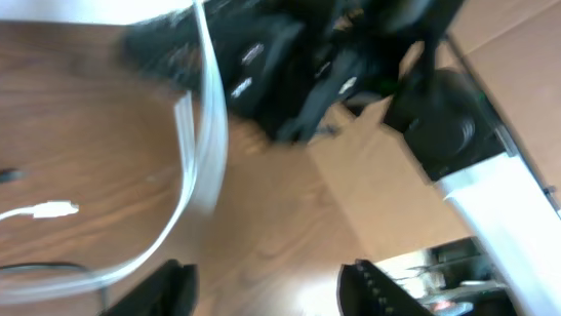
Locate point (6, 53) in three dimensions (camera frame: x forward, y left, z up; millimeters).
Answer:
(461, 394, 150)

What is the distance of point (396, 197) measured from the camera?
0.93 metres

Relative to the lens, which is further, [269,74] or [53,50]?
[53,50]

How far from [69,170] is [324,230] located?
0.63m

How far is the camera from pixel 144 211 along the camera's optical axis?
519 mm

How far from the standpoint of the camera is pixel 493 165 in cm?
24.1

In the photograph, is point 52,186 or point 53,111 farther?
point 53,111

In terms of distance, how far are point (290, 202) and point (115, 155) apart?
1.431 feet

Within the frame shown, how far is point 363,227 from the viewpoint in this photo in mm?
996

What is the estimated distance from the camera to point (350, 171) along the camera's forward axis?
96.8 cm

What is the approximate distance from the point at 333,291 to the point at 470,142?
0.66 meters

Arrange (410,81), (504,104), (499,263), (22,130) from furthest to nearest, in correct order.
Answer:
(504,104) > (22,130) > (499,263) > (410,81)

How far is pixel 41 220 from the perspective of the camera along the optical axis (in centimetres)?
40.6

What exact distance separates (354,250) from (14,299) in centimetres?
80.3

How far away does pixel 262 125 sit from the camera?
200mm

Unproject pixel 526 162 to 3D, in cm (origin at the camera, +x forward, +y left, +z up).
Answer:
(25.5, -18.4, -0.4)

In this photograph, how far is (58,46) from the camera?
20.83 inches

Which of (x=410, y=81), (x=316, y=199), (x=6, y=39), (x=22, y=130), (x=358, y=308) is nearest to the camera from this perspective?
(x=358, y=308)

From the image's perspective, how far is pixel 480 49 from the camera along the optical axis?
73.6 cm

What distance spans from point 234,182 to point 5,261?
0.41 m

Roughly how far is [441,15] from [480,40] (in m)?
0.63

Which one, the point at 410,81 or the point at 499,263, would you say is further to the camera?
the point at 499,263

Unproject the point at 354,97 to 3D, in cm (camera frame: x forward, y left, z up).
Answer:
(25.5, -5.6, 4.5)
